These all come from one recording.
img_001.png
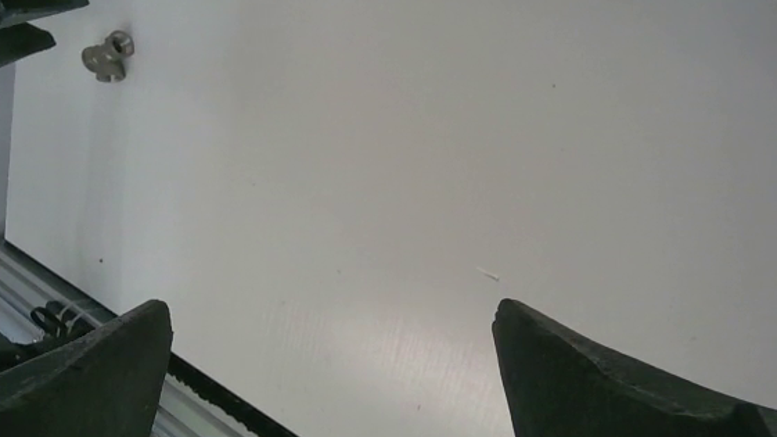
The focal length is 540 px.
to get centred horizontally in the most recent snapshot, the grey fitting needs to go right.
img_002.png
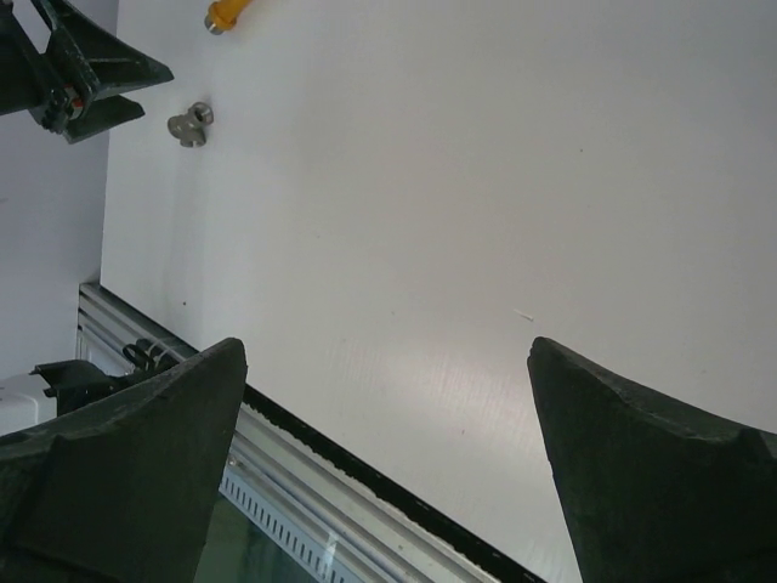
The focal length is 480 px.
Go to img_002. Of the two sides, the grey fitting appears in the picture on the left.
